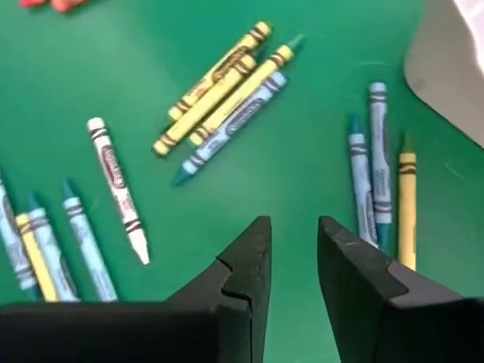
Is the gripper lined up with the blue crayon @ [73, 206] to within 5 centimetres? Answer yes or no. no
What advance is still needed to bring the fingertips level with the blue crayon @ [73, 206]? about 8.1 centimetres
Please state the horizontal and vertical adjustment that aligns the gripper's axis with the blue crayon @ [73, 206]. left 12.8 centimetres, then down 2.9 centimetres
